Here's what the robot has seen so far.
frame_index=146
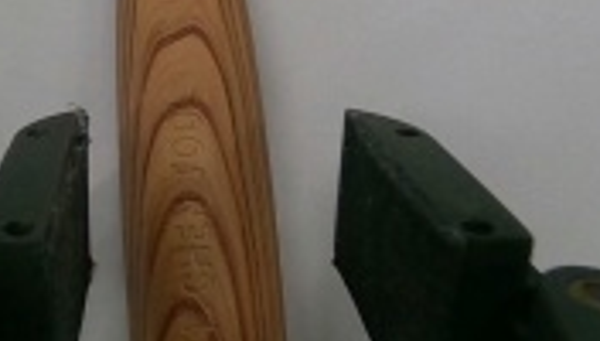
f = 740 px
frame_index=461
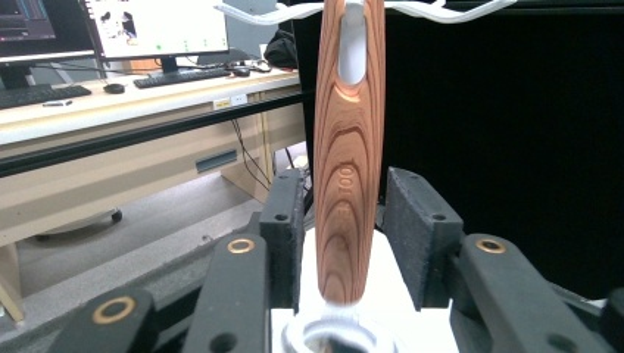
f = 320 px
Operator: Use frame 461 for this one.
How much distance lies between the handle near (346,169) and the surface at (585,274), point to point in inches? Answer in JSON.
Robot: {"result_in": 49.3}
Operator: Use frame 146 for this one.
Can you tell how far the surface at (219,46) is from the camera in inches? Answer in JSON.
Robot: {"result_in": 4.5}
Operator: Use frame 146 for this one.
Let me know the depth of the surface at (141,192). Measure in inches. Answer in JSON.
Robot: {"result_in": 4.2}
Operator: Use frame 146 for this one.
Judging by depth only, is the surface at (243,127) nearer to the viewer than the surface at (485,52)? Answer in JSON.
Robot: {"result": true}
